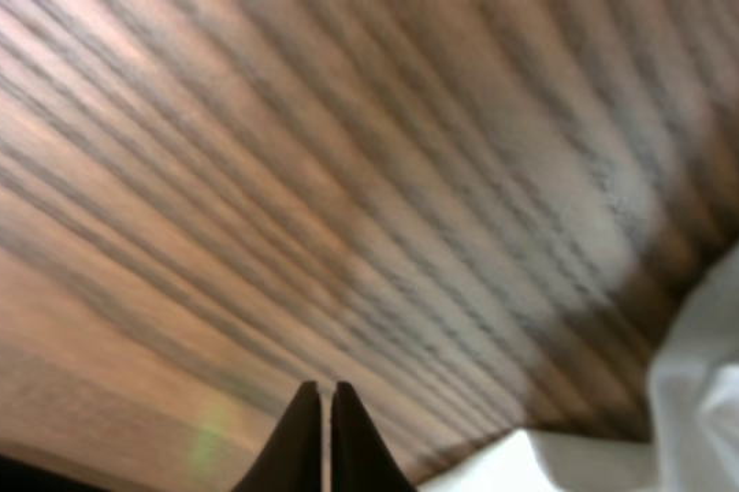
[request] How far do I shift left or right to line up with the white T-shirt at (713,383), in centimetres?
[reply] It comes to 9.0 cm right.
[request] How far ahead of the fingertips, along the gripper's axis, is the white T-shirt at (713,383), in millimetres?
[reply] Approx. 7 mm.
